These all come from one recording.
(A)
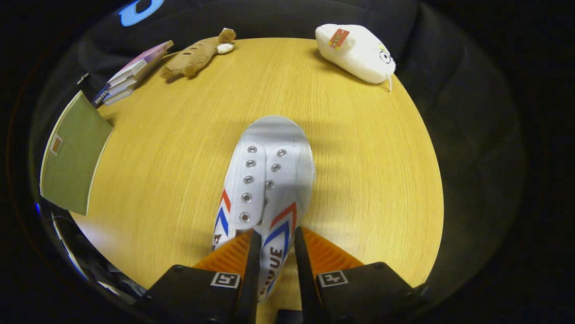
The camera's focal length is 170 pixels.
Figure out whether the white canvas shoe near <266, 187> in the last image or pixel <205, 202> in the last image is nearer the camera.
white canvas shoe near <266, 187> in the last image
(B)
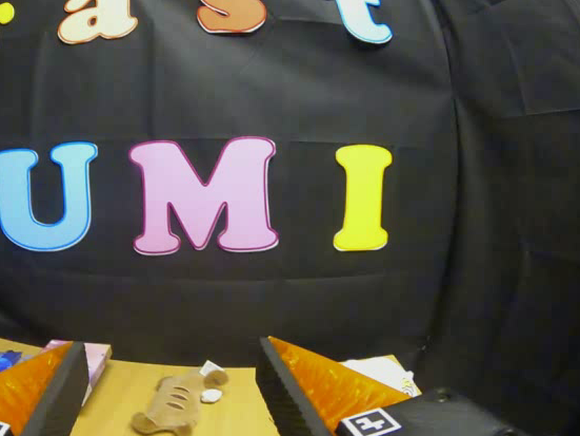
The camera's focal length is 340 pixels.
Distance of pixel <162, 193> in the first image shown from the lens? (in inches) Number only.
7.1
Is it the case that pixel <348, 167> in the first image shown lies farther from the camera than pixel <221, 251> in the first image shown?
yes
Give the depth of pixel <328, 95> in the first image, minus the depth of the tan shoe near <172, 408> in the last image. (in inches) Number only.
-10.2
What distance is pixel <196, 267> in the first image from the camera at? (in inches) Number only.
2.8
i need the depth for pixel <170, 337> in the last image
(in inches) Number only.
33.5
